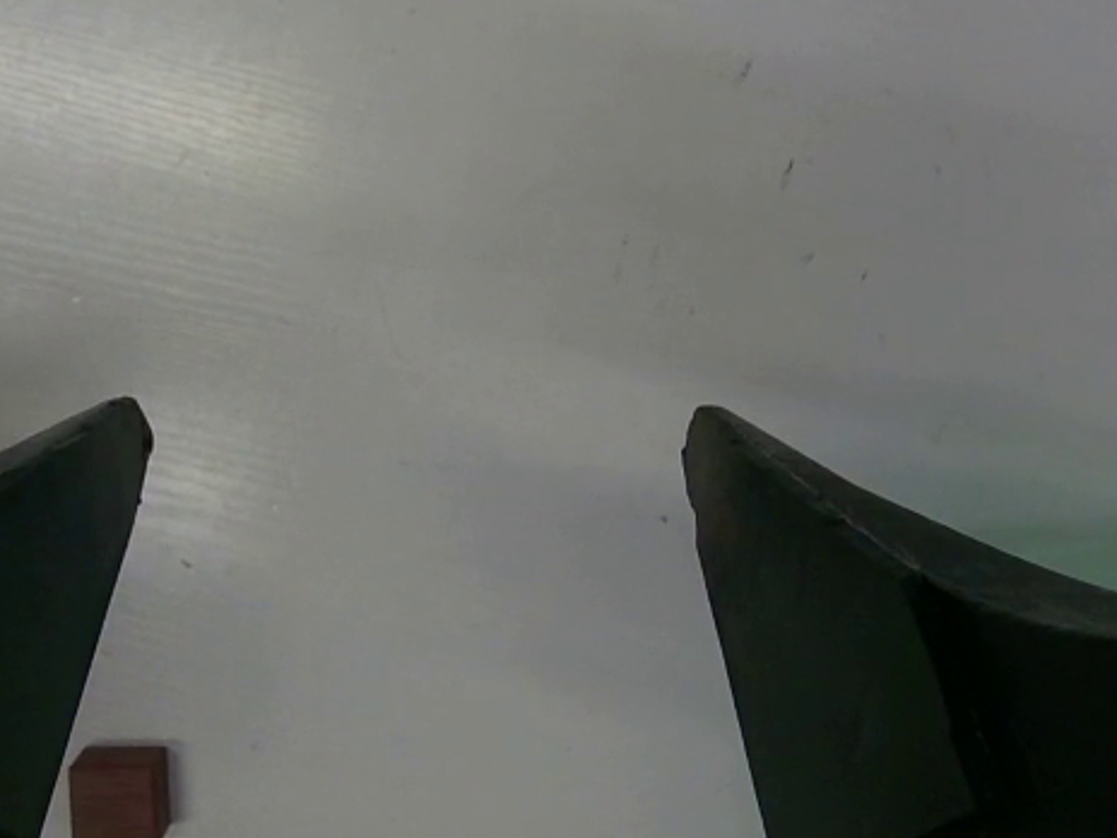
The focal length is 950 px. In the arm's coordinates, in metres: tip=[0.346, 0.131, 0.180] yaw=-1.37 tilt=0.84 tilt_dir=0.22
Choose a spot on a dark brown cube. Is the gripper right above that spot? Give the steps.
Dark brown cube: at (119, 783)
Spot straight below the gripper: (446, 346)
Offset right in the picture ≈ -0.109 m
Offset up in the picture ≈ -0.146 m
Picture right, in the arm's axes = (cos(yaw), sin(yaw)) = (cos(-1.37), sin(-1.37)) = (0.199, -0.980)
Picture up, in the arm's axes = (-sin(yaw), cos(yaw)) = (0.980, 0.199)
Move = offset right × picture right + offset up × picture up = -0.109 × (0.199, -0.980) + (-0.146) × (0.980, 0.199) = (-0.165, 0.078) m
Target = tip + move = (0.346, 0.131) + (-0.165, 0.078) = (0.181, 0.209) m
Distance to move = √((-0.165)² + 0.078²) = 0.183 m
Lined up (within 0.02 m)? 0.183 ≥ 0.02, so no
